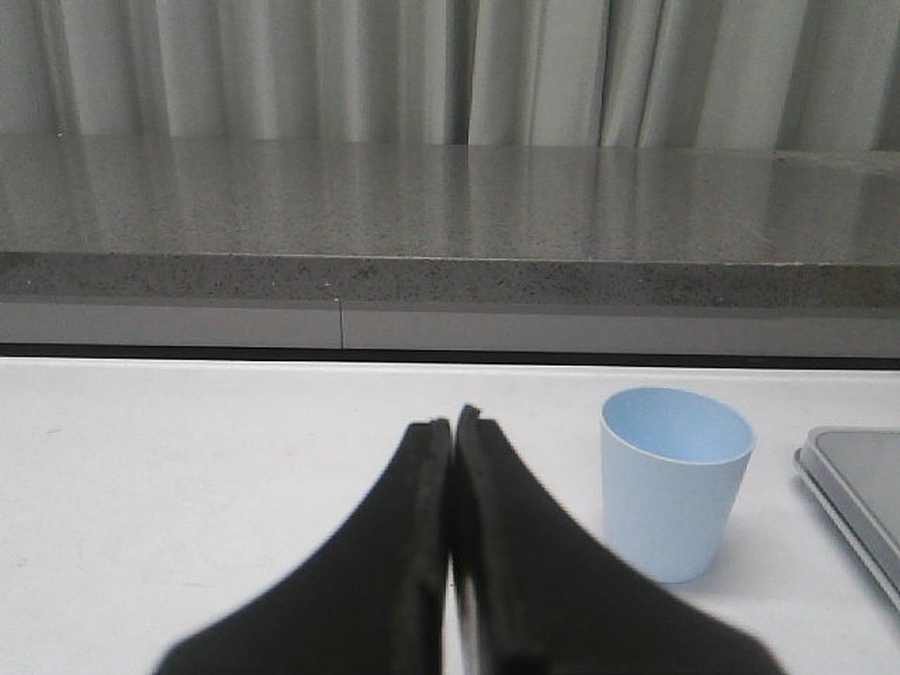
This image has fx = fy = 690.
The distance from the camera to the cup is 0.334 m.
Edge to edge, the cup spans 0.068 m.
